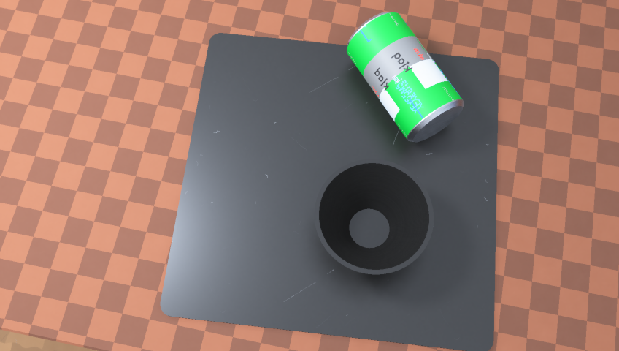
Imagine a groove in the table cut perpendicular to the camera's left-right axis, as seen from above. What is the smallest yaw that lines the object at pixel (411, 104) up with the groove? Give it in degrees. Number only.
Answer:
30
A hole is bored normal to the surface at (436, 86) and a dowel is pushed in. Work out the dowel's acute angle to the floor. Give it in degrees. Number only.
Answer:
76
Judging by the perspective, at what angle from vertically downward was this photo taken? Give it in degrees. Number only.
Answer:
19
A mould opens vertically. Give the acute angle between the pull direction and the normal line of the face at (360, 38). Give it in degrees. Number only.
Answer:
45
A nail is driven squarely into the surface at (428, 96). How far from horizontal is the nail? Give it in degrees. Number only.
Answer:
81
